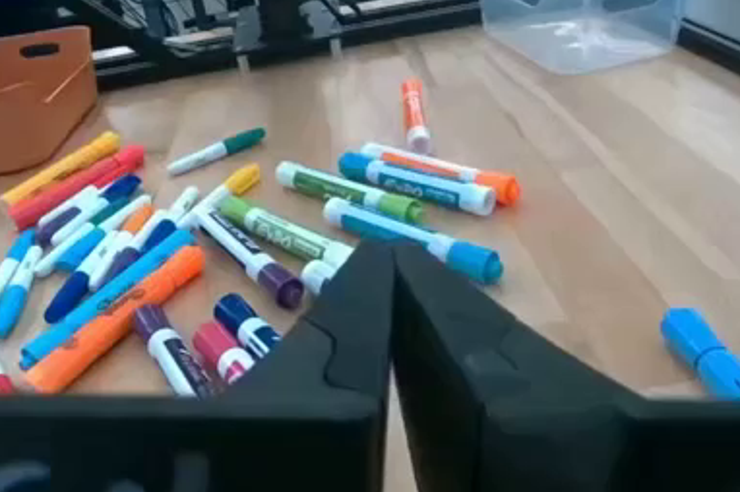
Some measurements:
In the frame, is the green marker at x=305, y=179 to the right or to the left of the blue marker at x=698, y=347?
left
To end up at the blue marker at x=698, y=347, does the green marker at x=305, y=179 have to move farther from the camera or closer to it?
closer
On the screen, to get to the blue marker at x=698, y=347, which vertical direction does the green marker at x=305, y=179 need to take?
down
